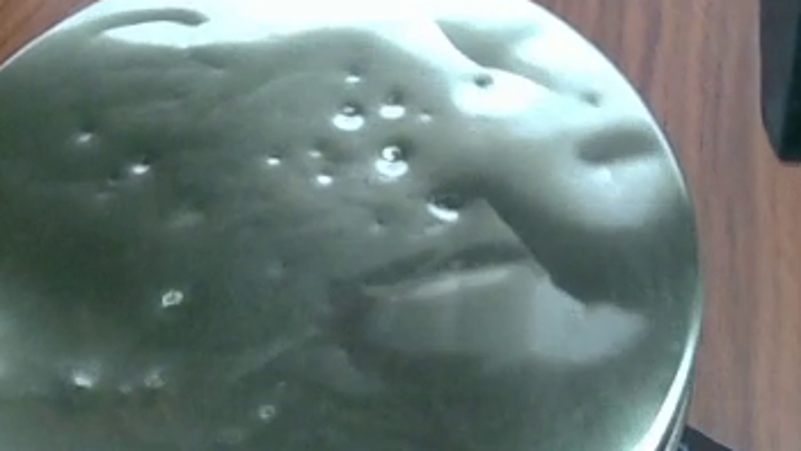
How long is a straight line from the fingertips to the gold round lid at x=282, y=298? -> approximately 0.069 m
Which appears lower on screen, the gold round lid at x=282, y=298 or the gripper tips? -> the gripper tips
